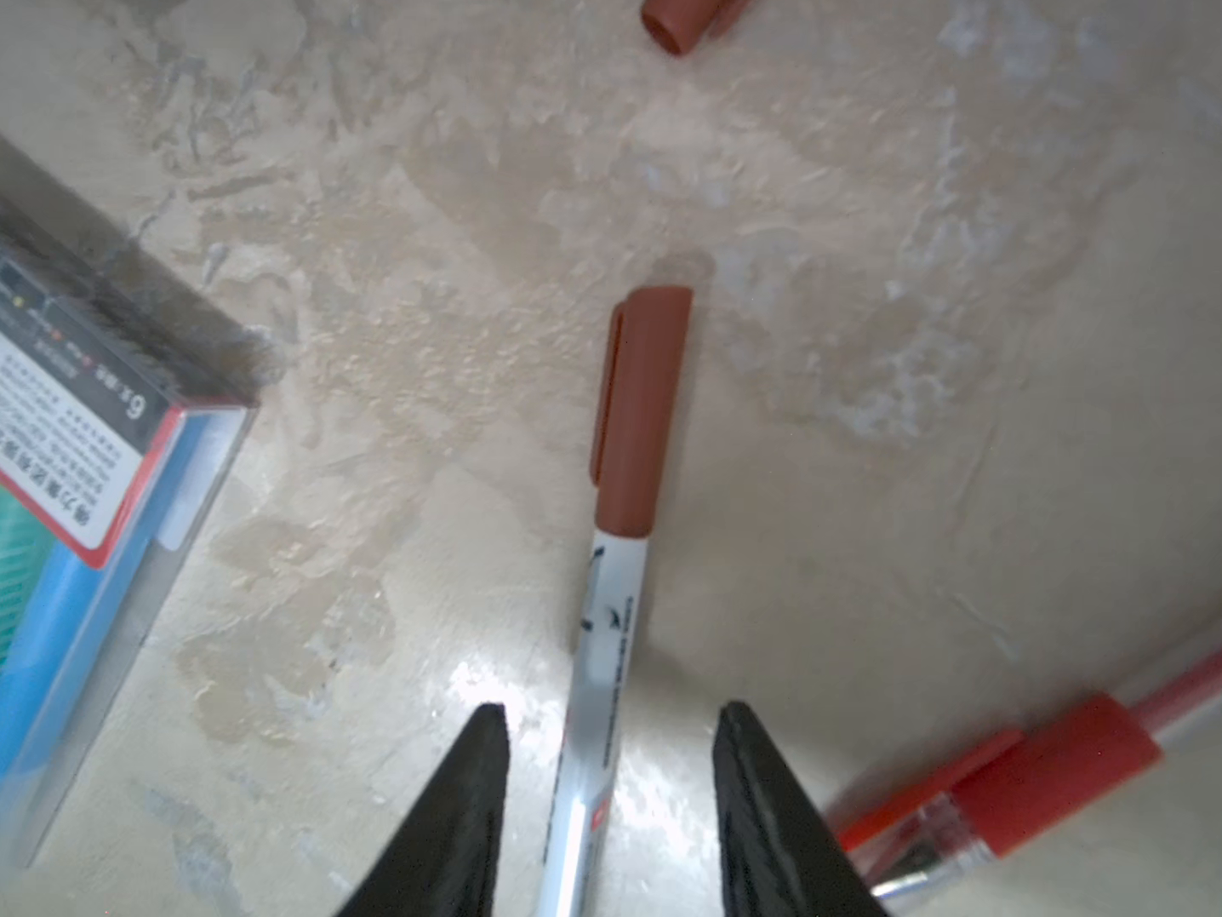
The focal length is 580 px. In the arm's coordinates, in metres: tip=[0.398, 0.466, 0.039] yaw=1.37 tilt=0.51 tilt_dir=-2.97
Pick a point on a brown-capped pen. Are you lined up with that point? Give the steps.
Brown-capped pen: at (618, 593)
Spot straight below the gripper: (632, 697)
Gap right in the image ≈ -0.002 m
Gap up in the image ≈ 0.021 m
Image right, in the arm's axes = (cos(yaw), sin(yaw)) = (cos(1.37), sin(1.37)) = (0.199, 0.980)
Image up, in the arm's axes = (-sin(yaw), cos(yaw)) = (-0.980, 0.199)
Move = gap right · image right + gap up · image up = -0.002 · (0.199, 0.980) + 0.021 · (-0.980, 0.199) = (-0.021, 0.002) m
Target = tip + move = (0.398, 0.466) + (-0.021, 0.002) = (0.377, 0.468) m
Distance to move = √((-0.021)² + 0.002²) = 0.021 m
Lined up (within 0.02 m)? 0.021 ≥ 0.02, so no
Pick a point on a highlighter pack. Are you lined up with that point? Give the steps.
Highlighter pack: at (8, 461)
Spot straight below the gripper: (632, 697)
Gap right in the image ≈ -0.133 m
Gap up in the image ≈ 0.041 m
Image right, in the arm's axes = (cos(yaw), sin(yaw)) = (cos(1.37), sin(1.37)) = (0.199, 0.980)
Image up, in the arm's axes = (-sin(yaw), cos(yaw)) = (-0.980, 0.199)
Move = gap right · image right + gap up · image up = -0.133 · (0.199, 0.980) + 0.041 · (-0.980, 0.199) = (-0.067, -0.122) m
Target = tip + move = (0.398, 0.466) + (-0.067, -0.122) = (0.331, 0.344) m
Distance to move = √((-0.067)² + (-0.122)²) = 0.139 m
Lined up (within 0.02 m)? 0.139 ≥ 0.02, so no
